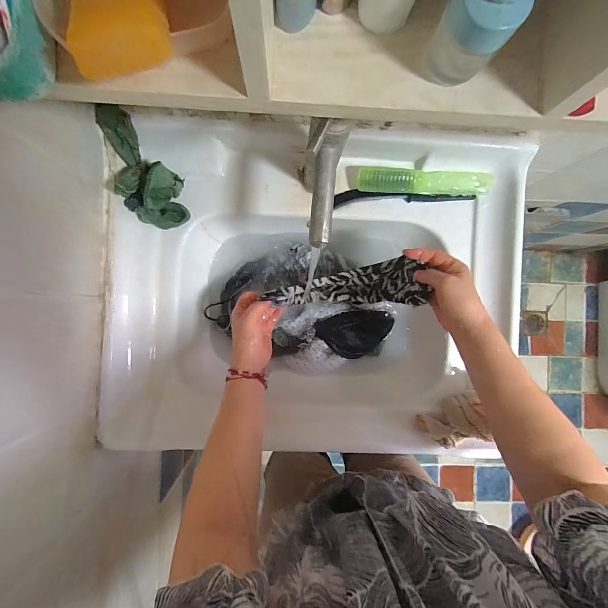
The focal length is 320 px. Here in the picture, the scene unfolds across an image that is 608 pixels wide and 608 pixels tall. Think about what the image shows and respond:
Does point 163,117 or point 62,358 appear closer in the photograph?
point 62,358

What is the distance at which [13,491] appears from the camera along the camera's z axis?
313 mm

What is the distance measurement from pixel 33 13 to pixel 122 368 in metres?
0.382

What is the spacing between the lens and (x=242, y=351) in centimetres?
43.2

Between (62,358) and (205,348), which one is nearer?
(62,358)

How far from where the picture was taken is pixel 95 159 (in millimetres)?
425

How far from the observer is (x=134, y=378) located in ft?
1.497

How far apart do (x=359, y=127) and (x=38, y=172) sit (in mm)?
384

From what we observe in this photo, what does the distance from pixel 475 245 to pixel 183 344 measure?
490 mm

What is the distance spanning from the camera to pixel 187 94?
0.769ft

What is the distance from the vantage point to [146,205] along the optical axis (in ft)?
1.415

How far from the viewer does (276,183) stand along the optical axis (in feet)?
1.602

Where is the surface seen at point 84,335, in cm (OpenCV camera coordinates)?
(-28.3, 4.1, 40.9)

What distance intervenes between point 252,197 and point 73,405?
0.368 metres

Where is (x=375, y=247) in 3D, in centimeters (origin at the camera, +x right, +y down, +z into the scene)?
(12.9, -10.2, 57.2)

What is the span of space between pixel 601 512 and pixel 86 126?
0.653m

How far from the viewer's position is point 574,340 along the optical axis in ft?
4.378

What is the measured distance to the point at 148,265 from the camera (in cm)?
47.3

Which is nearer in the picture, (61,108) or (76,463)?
(61,108)

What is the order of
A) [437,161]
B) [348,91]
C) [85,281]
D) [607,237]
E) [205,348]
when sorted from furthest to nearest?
[607,237], [205,348], [437,161], [85,281], [348,91]

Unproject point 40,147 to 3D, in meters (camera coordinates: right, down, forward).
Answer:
(-0.275, -0.164, 0.331)

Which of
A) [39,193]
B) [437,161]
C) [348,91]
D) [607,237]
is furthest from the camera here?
[607,237]

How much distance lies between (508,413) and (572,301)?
131.1 cm
